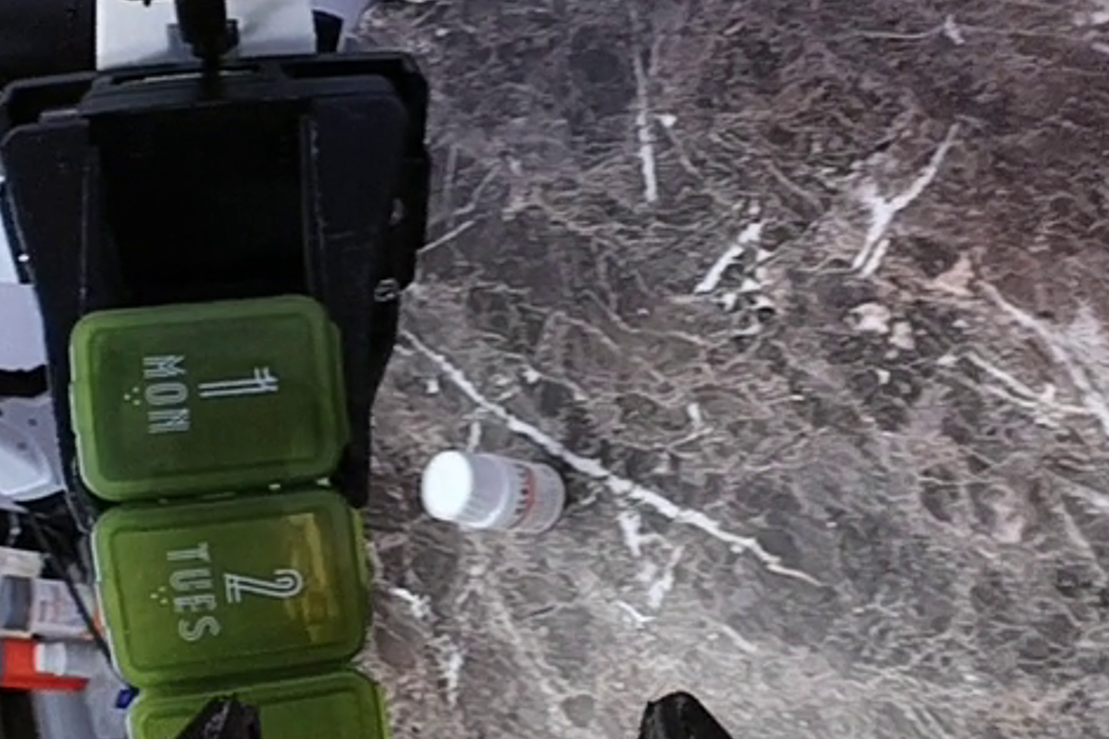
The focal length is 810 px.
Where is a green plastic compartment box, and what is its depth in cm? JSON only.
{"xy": [220, 396], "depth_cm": 11.7}
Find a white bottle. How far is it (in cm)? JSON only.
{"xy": [476, 490], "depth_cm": 32.0}
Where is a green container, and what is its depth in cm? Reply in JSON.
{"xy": [236, 589], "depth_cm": 11.4}
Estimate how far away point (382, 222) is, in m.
0.146
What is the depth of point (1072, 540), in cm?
19.6
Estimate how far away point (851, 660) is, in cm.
24.1
